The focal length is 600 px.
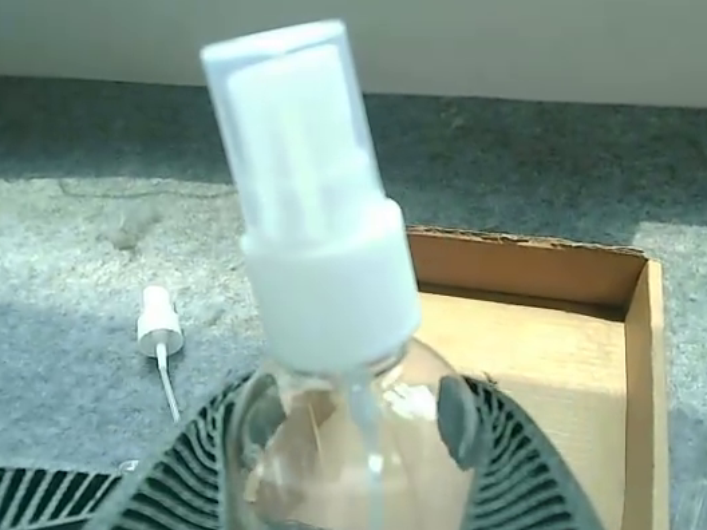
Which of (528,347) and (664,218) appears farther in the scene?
(664,218)

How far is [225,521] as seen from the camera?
0.276 ft

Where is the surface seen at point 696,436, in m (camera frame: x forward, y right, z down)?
(0.260, 0.152, 0.076)

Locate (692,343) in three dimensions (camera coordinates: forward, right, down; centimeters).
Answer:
(28.9, 16.7, 3.8)

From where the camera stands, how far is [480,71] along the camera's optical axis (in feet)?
1.42

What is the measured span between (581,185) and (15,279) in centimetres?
36.2

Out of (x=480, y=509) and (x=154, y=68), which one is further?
(x=154, y=68)

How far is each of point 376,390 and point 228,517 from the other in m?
0.03

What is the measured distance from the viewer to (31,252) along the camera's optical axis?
1.345ft

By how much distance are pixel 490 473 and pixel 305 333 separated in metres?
0.04

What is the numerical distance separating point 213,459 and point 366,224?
1.77 inches

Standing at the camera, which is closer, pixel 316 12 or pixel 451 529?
pixel 451 529

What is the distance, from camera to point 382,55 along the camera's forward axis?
44.4 cm

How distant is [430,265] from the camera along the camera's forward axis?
327 mm

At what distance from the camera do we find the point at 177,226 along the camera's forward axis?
0.40 metres

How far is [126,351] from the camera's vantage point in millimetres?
343

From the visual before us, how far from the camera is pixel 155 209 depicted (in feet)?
1.37
